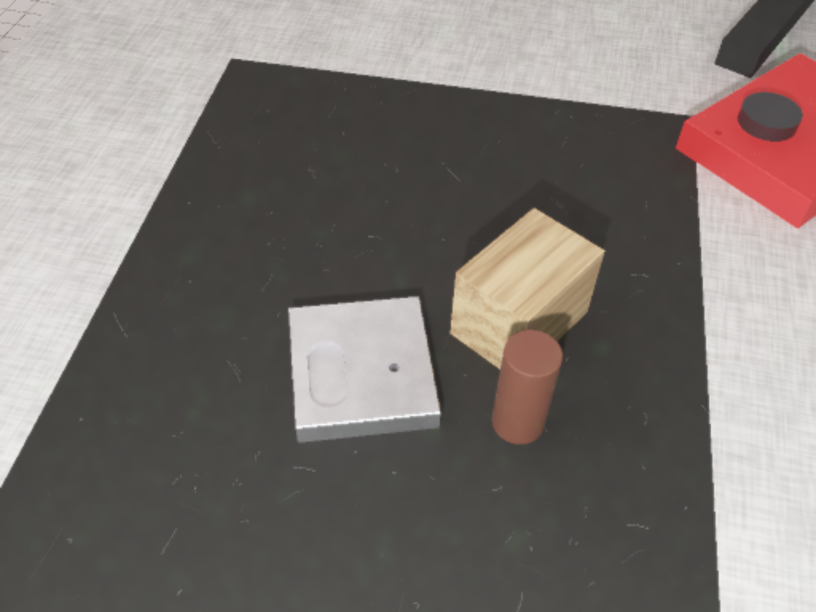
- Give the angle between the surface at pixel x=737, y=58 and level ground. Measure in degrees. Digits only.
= 90
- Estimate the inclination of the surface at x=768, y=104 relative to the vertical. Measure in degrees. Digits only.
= 90
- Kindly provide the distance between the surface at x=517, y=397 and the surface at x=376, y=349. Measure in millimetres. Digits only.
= 93
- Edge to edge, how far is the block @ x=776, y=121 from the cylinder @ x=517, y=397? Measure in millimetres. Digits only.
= 241
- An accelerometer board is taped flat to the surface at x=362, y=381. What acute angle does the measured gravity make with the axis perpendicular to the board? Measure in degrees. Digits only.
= 0
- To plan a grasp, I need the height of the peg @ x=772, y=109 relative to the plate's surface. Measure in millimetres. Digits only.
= 12
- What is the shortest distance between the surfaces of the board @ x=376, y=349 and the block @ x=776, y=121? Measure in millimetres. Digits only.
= 250
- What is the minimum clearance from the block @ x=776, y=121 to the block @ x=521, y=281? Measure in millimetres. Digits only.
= 167
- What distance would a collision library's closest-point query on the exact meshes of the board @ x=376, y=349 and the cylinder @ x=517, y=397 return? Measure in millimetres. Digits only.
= 30
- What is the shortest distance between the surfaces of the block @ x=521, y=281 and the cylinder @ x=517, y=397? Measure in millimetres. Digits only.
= 13
